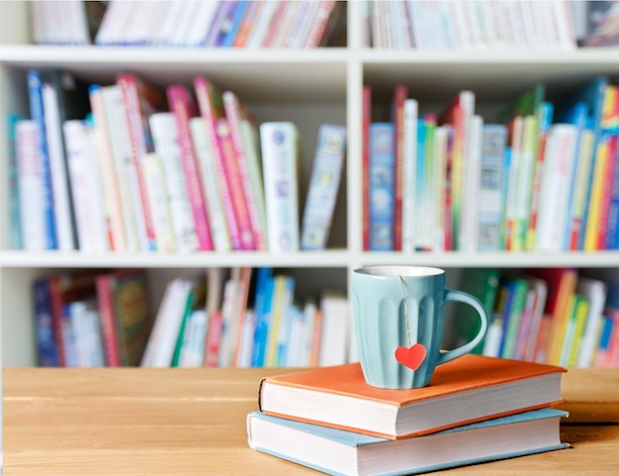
Question: Can you tell how far the surface at x=71, y=284 is from the camera (m)?
Answer: 1.45 meters

Question: Can you estimate how far the blue hardcover book at x=44, y=150 is from the tea bag string at x=405, y=308 (m)?
Answer: 0.77 meters

Question: Work out how far the book cover at x=412, y=405 is from the camera's viewpoint. (Unit: m)
Answer: 0.70 meters

